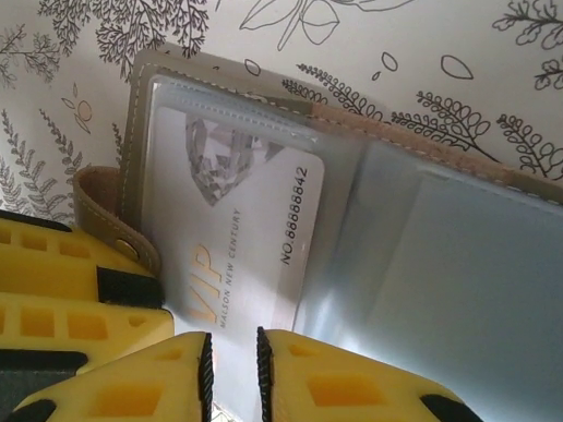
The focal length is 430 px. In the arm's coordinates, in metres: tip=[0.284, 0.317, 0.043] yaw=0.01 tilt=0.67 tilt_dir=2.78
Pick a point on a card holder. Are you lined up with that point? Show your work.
Card holder: at (436, 250)
Where the gripper would land if lowered straight down: (281, 311)
Error right in the image: about 0.035 m
Error up in the image: about 0.023 m
Image right, in the arm's axes = (cos(yaw), sin(yaw)) = (cos(0.01), sin(0.01)) = (1.000, 0.010)
Image up, in the arm's axes = (-sin(yaw), cos(yaw)) = (-0.010, 1.000)
Move = error right * image right + error up * image up = 0.035 * (1.000, 0.010) + 0.023 * (-0.010, 1.000) = (0.035, 0.023) m
Target = tip + move = (0.284, 0.317) + (0.035, 0.023) = (0.319, 0.340) m
Length of the move = sqrt(0.035^2 + 0.023^2) = 0.042 m
Lined up (within 0.02 m)? 0.042 >= 0.02, so no
